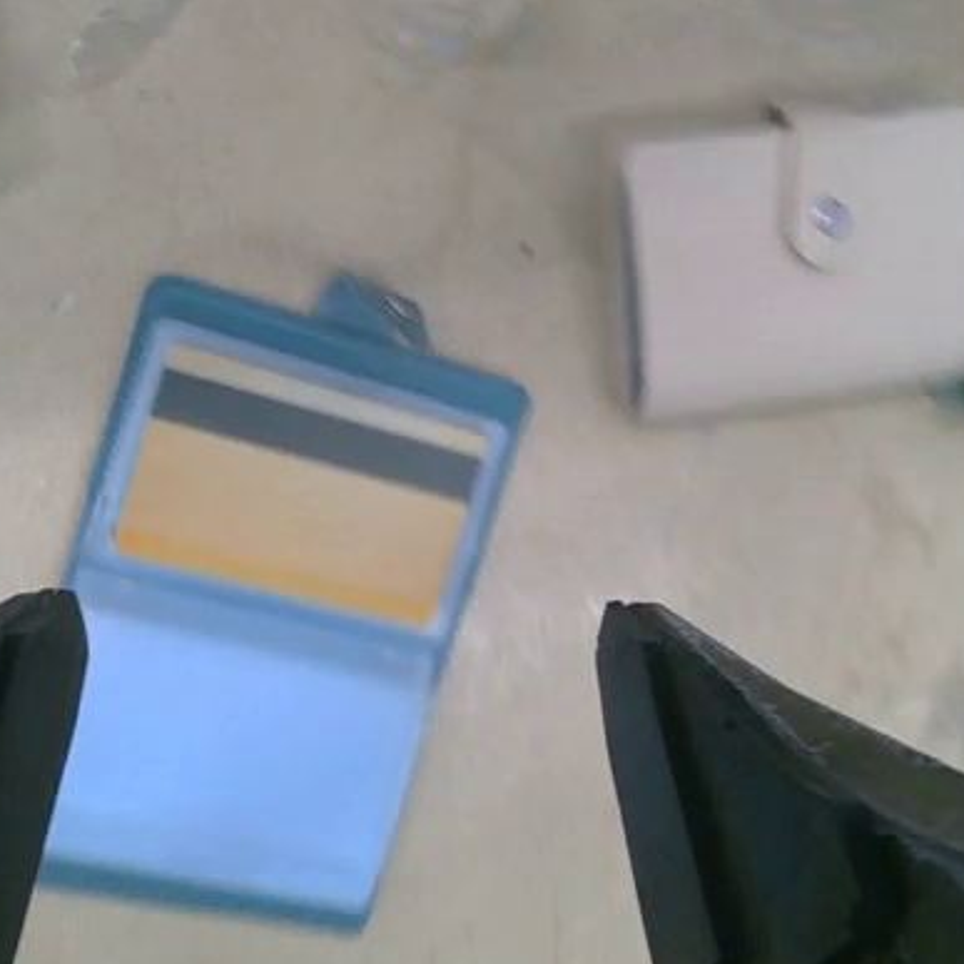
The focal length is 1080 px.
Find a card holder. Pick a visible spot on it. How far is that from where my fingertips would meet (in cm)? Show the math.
Where the fingertips would meet: pixel (339, 619), depth ≈ 14.8 cm
Card holder: pixel (808, 225), depth ≈ 27.6 cm
Forward = object depth - fingertip depth = 27.6 - 14.8 = 12.8 cm
Right of the fingertips ≈ 11.4 cm
Down from the fingertips ≈ -8.0 cm
Distance = sqrt(forward^2 + right^2 + down^2) = sqrt(12.8^2 + 11.4^2 + (-8.0)^2) = 18.9 cm
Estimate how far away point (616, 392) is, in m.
0.300
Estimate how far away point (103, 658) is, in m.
0.277
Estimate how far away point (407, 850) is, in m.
0.303
